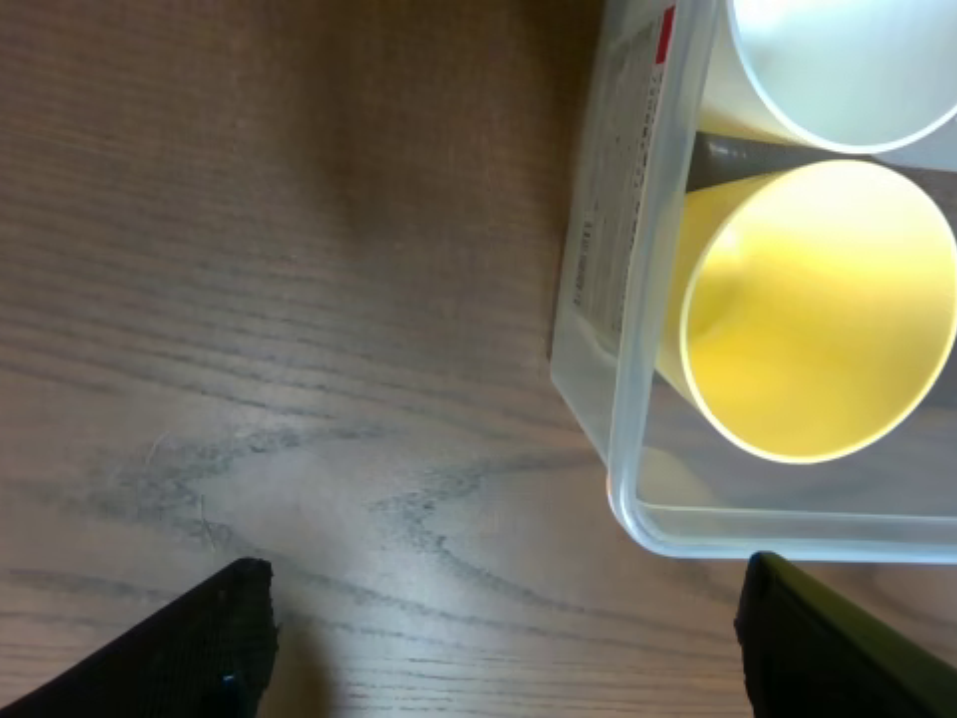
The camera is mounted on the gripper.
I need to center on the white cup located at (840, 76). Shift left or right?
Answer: Right.
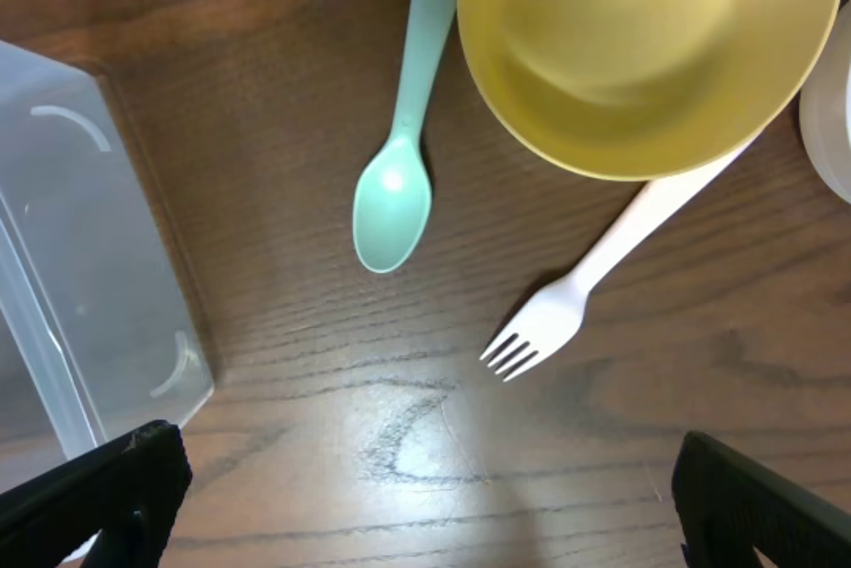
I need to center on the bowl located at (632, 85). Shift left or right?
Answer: Right.
